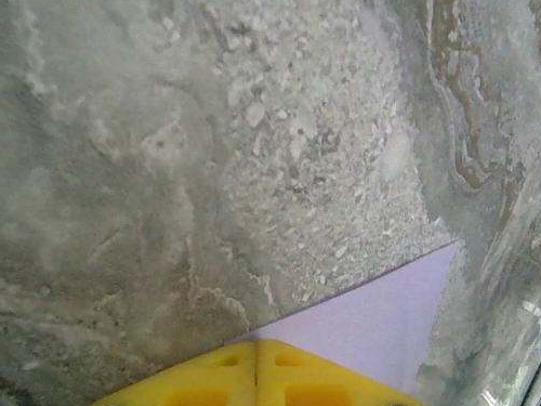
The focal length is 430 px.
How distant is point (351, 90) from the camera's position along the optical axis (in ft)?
0.285

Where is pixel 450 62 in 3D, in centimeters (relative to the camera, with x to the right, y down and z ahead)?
(4.5, -3.6, 10.9)

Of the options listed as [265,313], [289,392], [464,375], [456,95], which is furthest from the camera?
[464,375]

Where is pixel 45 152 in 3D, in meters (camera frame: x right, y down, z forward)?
(-0.028, -0.006, 0.051)

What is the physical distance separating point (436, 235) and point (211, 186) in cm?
9.3

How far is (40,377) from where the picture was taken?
6.1 centimetres

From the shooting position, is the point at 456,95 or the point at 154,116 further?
the point at 456,95

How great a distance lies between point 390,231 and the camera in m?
0.117

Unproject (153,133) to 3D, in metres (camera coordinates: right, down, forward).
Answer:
(-0.017, -0.010, 0.061)

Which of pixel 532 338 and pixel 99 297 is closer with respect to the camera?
pixel 99 297

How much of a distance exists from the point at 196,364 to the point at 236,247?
0.022 metres

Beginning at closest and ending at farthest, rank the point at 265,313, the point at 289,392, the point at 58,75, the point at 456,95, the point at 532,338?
1. the point at 58,75
2. the point at 289,392
3. the point at 265,313
4. the point at 456,95
5. the point at 532,338

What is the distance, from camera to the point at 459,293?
172mm

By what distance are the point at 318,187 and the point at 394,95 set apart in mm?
29

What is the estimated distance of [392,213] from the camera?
11.4cm

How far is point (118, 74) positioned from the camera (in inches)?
2.14

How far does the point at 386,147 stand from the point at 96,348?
0.247 ft

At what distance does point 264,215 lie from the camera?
82mm

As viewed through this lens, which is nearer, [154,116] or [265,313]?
[154,116]

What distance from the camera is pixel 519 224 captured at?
0.641ft

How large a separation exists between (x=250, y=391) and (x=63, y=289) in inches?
1.30

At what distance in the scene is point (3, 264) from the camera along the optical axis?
0.171 ft

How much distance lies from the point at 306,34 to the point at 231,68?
0.056 ft
